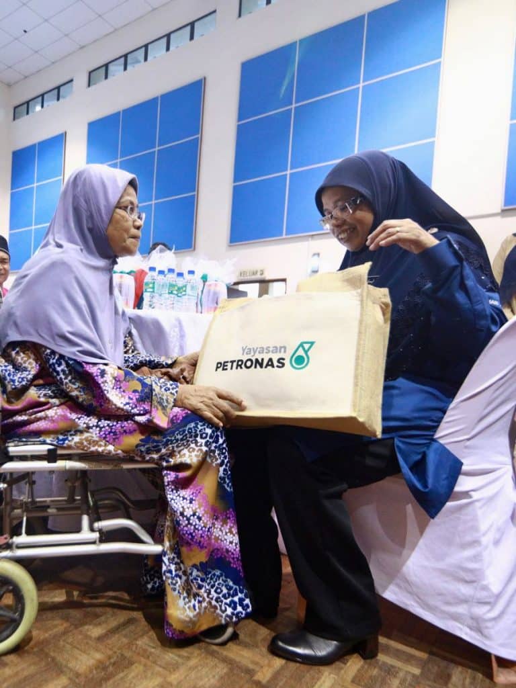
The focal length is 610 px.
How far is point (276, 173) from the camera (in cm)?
361.6
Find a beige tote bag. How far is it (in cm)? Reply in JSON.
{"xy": [304, 354], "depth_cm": 132.8}
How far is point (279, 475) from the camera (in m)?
1.404
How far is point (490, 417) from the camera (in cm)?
136.5
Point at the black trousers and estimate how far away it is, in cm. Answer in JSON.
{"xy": [307, 527], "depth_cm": 135.9}
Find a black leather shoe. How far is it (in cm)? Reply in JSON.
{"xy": [319, 648], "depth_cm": 134.2}
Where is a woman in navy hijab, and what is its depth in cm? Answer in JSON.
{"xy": [412, 405], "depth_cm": 142.5}
